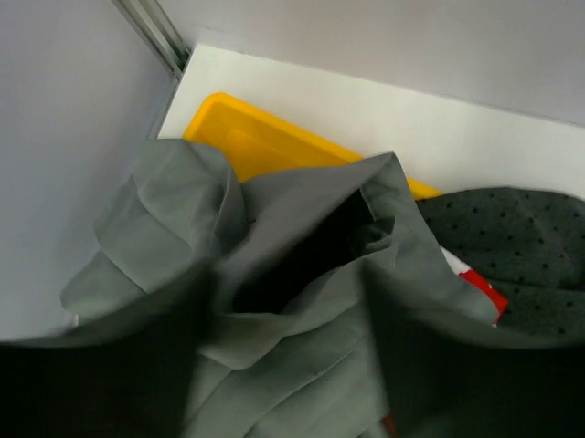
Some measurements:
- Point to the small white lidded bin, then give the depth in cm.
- No small white lidded bin in this image.
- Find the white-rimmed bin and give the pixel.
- Not in frame.
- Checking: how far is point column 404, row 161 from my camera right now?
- 40.6 cm.
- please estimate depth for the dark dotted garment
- 30.3 cm.
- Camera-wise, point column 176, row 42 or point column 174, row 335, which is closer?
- Point column 174, row 335.
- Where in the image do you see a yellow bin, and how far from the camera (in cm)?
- column 266, row 140, 42.4 cm
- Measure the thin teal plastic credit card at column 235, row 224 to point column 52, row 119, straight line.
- No thin teal plastic credit card visible.
